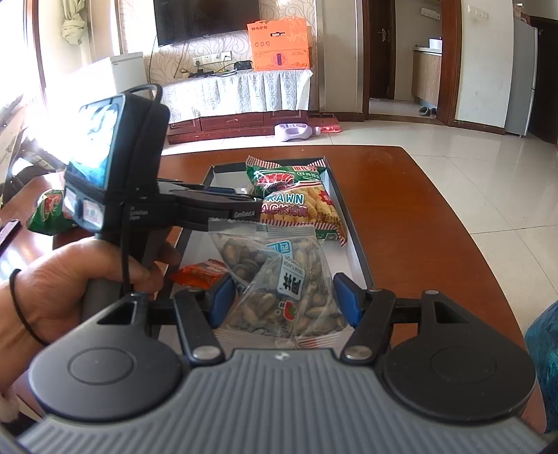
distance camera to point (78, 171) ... 0.13 m
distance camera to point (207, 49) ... 1.84 m
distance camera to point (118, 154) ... 0.12 m
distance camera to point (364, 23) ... 1.62 m
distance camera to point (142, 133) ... 0.12 m
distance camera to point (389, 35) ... 2.55 m
